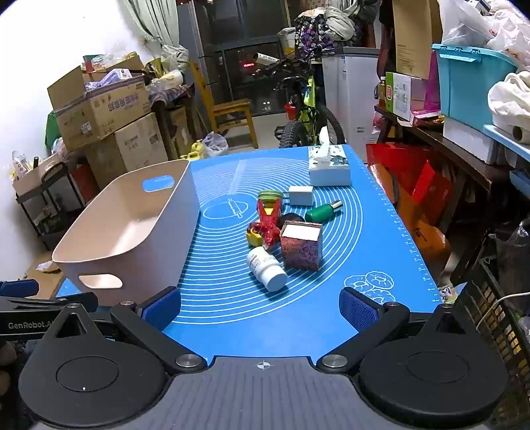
Tell me which is smaller in real life, the white tissue pack @ (328,161) or the shiny red patterned box @ (300,239).
The shiny red patterned box
With the white tissue pack @ (328,161) as reference, answer right or left: where is the beige bin @ (136,248) in the image?
Left
does moving the beige bin @ (136,248) to the white tissue pack @ (328,161) mean bringing it closer to the camera or farther from the camera?
Farther
